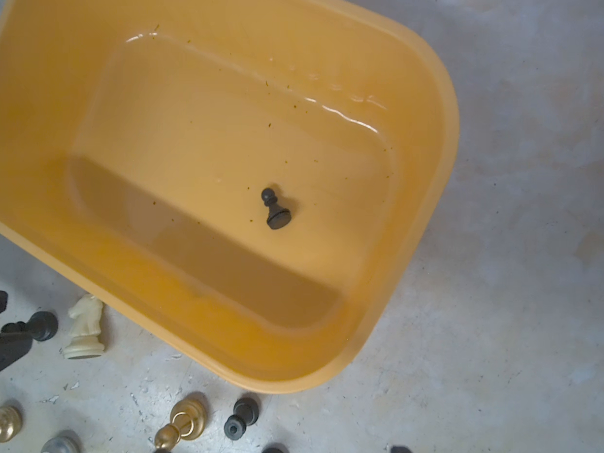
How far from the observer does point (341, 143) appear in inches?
8.31

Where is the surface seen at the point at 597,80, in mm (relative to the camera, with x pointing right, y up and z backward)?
(162, 73, -200)

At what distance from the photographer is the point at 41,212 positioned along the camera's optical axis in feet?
0.646

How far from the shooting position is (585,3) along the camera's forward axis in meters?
0.206

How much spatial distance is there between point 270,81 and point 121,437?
0.830 ft

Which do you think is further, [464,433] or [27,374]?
[27,374]

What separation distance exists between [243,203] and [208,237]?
31mm

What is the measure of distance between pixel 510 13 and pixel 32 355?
1.265 feet

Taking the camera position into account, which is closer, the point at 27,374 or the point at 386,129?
the point at 386,129

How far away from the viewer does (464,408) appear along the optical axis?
0.188 metres

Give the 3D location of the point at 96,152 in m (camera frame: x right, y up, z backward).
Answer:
(-0.149, 0.049, -0.232)

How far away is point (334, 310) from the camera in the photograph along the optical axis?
0.200 m

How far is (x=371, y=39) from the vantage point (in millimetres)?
160

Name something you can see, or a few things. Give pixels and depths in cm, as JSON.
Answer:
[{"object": "yellow-orange storage box", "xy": [225, 110], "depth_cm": 22.4}]

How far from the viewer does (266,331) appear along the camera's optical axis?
0.650 feet

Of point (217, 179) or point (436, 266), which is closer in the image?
point (436, 266)

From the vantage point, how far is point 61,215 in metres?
0.211

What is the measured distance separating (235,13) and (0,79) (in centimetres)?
13.6
